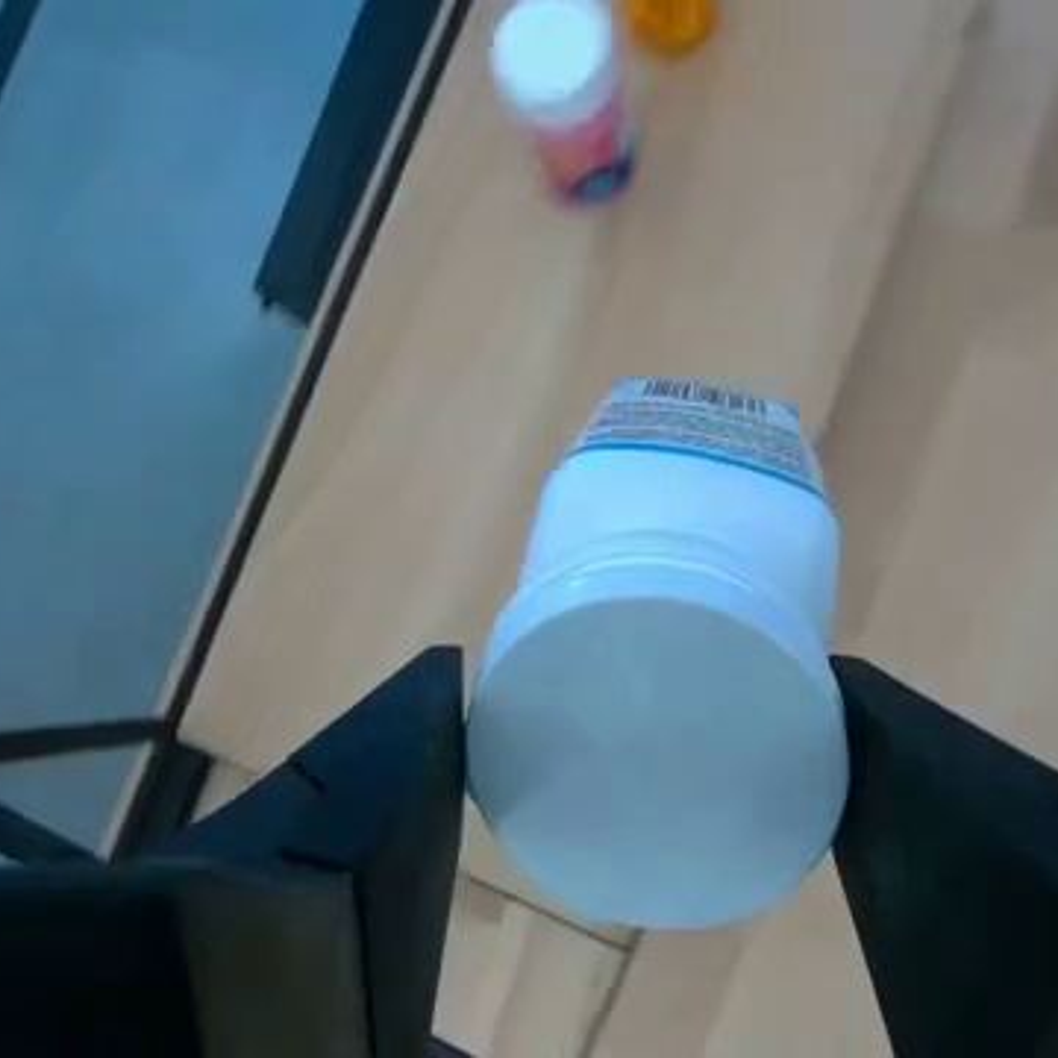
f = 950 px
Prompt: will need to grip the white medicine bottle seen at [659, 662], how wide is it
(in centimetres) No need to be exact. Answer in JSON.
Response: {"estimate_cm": 3}

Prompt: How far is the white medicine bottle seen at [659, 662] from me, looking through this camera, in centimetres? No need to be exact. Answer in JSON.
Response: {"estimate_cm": 9}

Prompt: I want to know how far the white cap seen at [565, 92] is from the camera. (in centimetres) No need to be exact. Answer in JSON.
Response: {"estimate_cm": 31}

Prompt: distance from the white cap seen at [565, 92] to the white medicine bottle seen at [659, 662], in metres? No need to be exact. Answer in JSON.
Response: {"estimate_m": 0.27}

